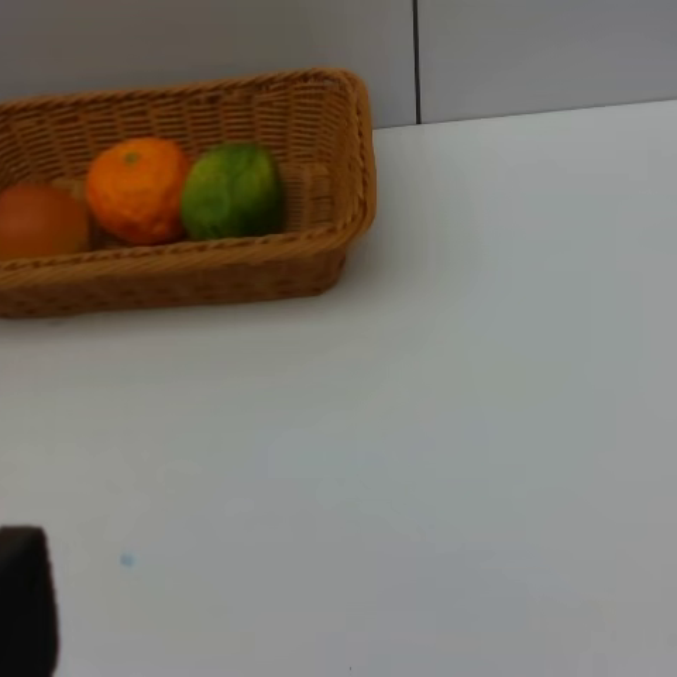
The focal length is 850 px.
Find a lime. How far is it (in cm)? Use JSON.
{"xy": [234, 191], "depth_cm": 51.9}
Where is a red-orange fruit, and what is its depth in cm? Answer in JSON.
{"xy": [33, 223], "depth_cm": 52.5}
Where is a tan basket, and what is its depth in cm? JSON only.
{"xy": [150, 281], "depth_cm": 51.2}
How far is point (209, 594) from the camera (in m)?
0.412
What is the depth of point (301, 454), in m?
0.462
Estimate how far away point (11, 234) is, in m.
0.523
